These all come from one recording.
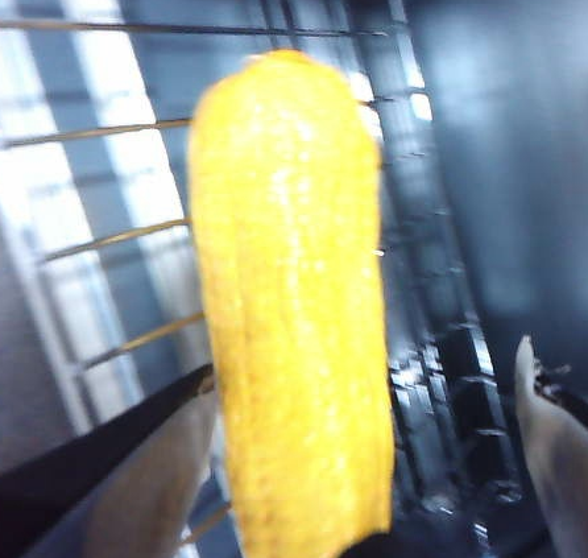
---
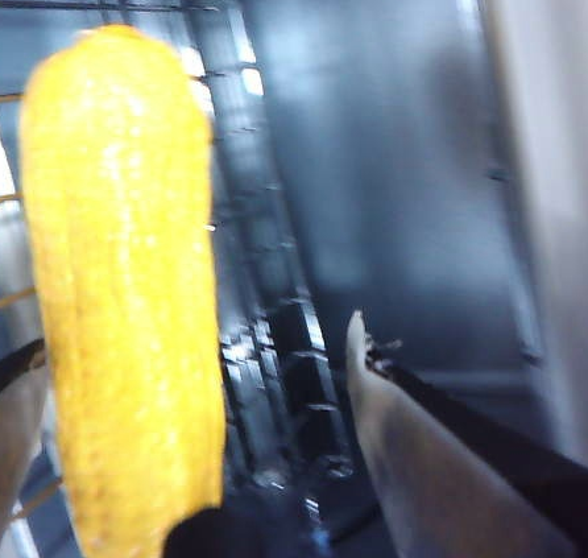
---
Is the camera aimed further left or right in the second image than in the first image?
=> right
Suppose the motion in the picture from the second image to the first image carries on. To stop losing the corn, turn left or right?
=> right
